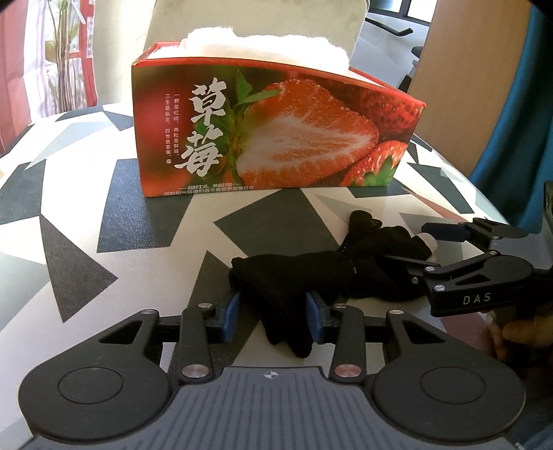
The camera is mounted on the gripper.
the strawberry box at pixel (273, 125) / pixel (340, 212) distance = 11.4cm
pixel (70, 241) z distance from camera = 17.1cm
nearer of the black glove at pixel (311, 277) and the strawberry box at pixel (273, 125) = the black glove
lens-to-pixel (95, 102) distance = 63.1cm
the patterned table at pixel (104, 215) z distance from camera = 20.0cm
